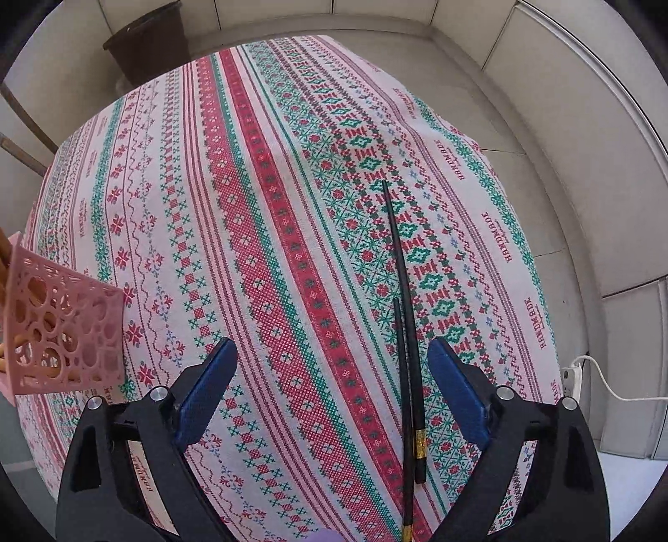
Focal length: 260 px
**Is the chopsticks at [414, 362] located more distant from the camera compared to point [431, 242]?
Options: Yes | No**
No

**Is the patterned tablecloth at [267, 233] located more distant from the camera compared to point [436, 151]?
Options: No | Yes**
No

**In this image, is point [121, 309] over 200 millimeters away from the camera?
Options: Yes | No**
No

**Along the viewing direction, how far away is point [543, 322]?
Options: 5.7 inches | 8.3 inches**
5.7 inches

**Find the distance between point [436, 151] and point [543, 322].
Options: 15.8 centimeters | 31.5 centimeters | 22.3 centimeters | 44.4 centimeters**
15.8 centimeters

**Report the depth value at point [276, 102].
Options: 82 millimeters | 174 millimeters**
174 millimeters

